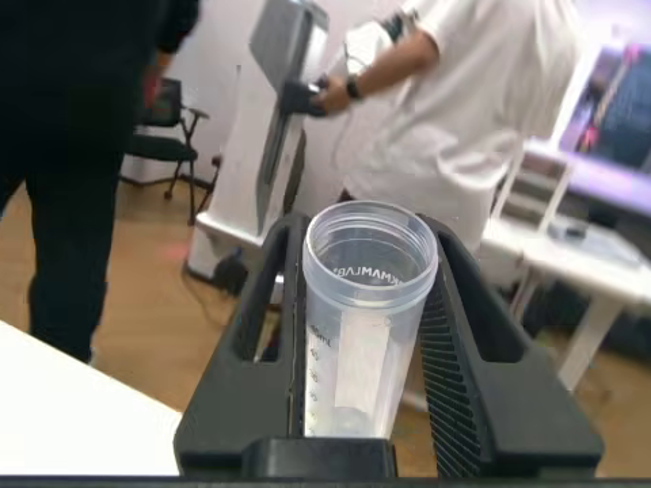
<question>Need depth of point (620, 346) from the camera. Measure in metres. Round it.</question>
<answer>2.60</answer>
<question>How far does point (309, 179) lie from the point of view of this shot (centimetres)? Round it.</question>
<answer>330</answer>
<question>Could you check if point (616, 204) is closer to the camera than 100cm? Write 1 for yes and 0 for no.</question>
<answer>0</answer>
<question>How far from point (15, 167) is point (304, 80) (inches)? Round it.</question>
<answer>50</answer>
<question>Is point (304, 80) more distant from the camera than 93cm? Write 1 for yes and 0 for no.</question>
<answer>1</answer>
